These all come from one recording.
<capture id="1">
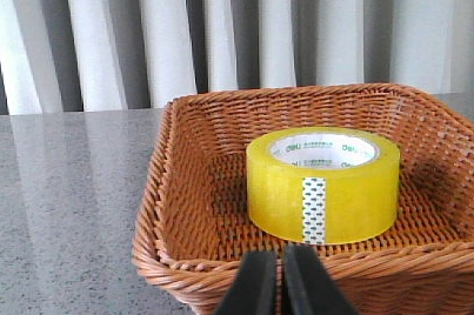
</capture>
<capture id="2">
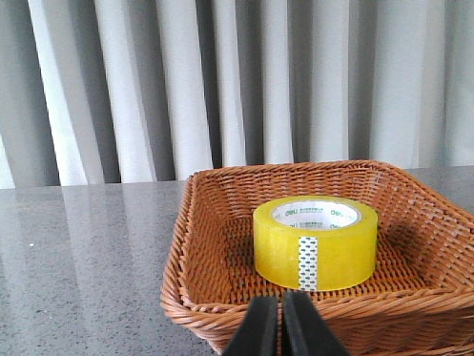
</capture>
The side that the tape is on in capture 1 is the right.
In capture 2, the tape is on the right.
